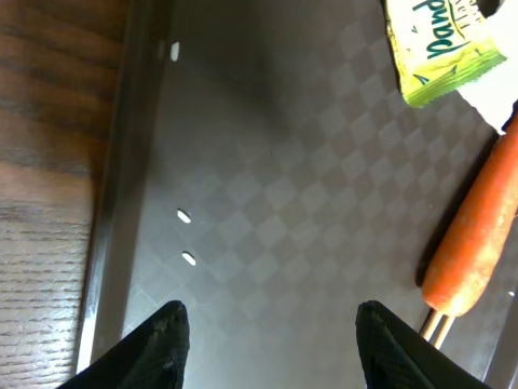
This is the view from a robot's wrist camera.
Straight-line from the fingertips, is the carrot @ 469,250 further than 10 centimetres away? yes
The gripper should line up with the green-yellow foil wrapper @ 446,53; which way should it move sideways? right
Which vertical direction in the image should the gripper move in to avoid contact with the green-yellow foil wrapper @ 446,53? down
with the carrot @ 469,250 as reference, is the brown serving tray @ 273,141 up or down in the image up
The carrot @ 469,250 stays where it is. Does the brown serving tray @ 273,141 need to be moved left or right to reach it? right
